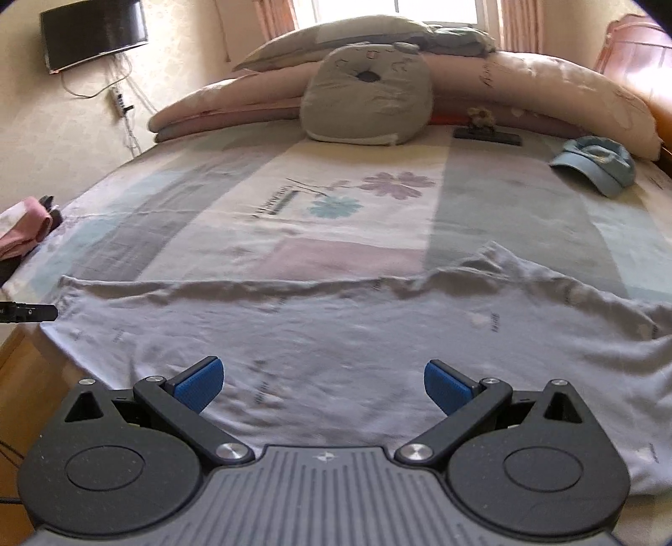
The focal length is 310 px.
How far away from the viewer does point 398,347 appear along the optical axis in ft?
0.744

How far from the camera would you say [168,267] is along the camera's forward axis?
365mm

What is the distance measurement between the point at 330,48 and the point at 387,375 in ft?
3.140

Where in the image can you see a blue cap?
(597, 164)

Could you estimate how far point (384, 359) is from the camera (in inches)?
8.72

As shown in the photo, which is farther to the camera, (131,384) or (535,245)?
(535,245)

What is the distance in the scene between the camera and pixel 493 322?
22.6 cm

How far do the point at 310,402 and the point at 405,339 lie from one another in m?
0.085

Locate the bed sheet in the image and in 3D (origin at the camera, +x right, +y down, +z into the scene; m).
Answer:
[357, 198], at (0.044, -0.128, 0.428)

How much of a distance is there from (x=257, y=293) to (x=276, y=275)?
0.115 feet

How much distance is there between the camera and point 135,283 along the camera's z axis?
338 mm

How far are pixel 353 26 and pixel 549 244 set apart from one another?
0.849 metres

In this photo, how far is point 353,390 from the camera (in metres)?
0.207

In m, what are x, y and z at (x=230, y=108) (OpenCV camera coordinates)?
(-0.342, -0.643, 0.952)

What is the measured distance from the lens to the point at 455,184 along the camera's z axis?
42.2cm

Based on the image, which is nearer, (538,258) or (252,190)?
(538,258)

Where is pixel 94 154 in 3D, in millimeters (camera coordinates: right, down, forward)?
(-1319, -762, 1298)

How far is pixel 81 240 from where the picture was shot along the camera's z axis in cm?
51.9

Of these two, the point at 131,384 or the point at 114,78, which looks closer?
the point at 131,384

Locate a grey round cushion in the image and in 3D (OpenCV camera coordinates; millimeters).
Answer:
(366,101), at (85, -401, 583)
